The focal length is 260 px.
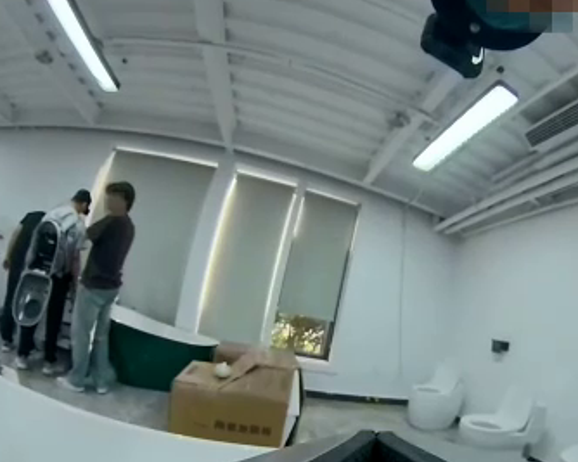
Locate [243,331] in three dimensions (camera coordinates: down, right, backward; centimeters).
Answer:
(114.8, -58.1, -298.8)

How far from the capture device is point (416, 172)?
9.567 feet

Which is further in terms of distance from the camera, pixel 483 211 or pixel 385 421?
pixel 483 211

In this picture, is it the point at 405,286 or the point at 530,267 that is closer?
the point at 530,267

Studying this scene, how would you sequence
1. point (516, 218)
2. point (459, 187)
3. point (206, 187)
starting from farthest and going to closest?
point (206, 187) → point (459, 187) → point (516, 218)

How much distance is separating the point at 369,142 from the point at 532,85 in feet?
5.448

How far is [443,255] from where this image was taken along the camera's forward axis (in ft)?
10.599

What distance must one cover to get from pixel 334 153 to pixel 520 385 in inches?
127.92

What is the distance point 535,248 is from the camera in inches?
74.84

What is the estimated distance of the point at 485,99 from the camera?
139.7 centimetres

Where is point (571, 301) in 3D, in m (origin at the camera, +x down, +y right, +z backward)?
(0.440, 2.317, -1.299)

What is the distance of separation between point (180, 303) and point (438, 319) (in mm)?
3280

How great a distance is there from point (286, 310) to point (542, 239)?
2982 mm

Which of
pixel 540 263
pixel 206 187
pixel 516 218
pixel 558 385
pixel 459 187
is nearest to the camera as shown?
pixel 558 385

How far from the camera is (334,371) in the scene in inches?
108.75

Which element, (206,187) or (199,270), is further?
(206,187)

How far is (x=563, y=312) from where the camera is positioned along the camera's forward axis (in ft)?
4.431

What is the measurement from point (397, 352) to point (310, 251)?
5.584 feet

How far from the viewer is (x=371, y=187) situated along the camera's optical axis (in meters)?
3.222

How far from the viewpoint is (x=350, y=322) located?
2953mm

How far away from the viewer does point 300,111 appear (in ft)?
8.877

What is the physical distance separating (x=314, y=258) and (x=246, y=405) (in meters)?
2.084

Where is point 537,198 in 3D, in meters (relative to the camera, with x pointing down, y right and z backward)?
(-0.508, 2.397, -1.918)
